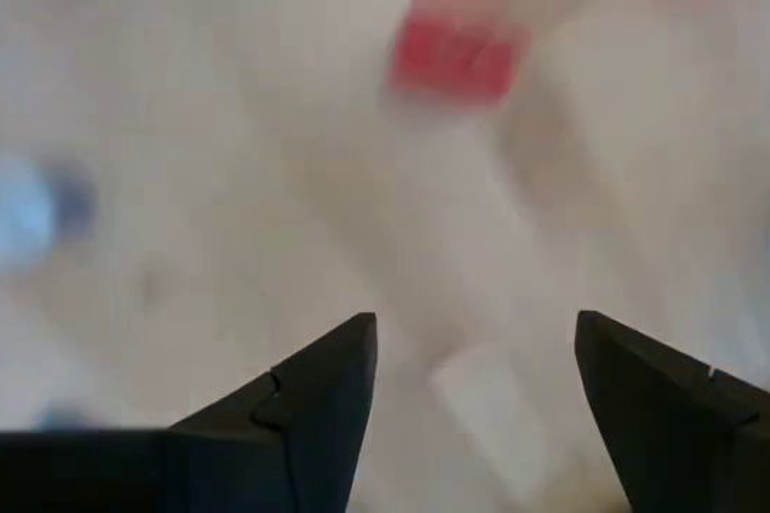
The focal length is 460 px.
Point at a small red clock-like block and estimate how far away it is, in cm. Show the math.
Location: (458, 57)
Endpoints: (395, 45), (516, 68)
Size in pixels = sqrt((516 - 395)^2 + (68 - 45)^2) = 123 px
True size: about 4.7 cm
Distance = focal length * true size / size in pixels = 460 * 4.7 / 123 = 17.6 cm
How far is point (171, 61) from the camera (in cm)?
20.5
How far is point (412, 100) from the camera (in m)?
0.226
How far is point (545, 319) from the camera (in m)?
0.268
